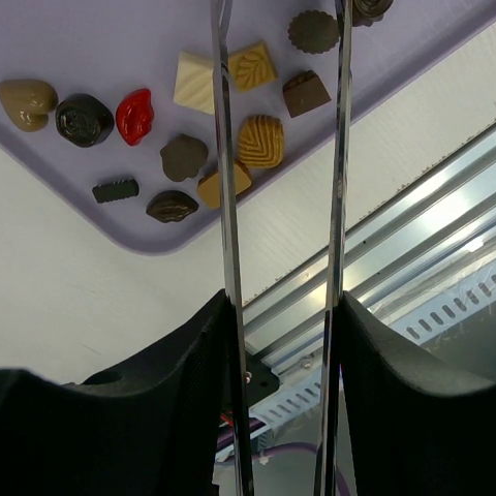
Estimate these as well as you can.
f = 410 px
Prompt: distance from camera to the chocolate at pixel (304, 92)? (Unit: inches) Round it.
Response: 8 inches

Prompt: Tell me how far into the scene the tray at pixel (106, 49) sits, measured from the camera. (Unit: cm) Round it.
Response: 21 centimetres

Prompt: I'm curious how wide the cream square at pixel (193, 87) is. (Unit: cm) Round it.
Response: 2 centimetres

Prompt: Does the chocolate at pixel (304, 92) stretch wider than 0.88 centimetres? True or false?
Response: true

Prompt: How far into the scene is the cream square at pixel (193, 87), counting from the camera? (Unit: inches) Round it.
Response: 8 inches

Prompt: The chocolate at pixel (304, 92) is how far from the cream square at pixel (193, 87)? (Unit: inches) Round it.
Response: 2 inches

